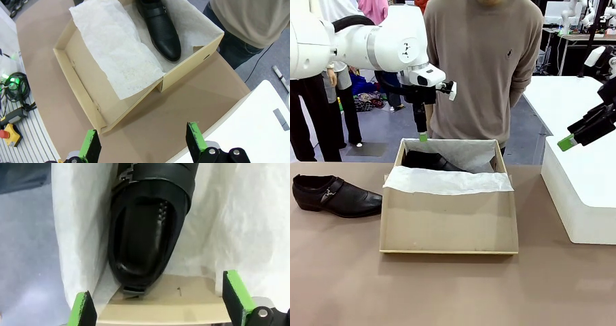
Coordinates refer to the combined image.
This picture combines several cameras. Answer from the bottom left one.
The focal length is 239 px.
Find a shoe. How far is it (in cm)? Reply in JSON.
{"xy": [155, 178], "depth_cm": 20.5}
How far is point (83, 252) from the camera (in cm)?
21.9
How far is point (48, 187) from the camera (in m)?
1.252
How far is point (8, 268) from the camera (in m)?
1.471
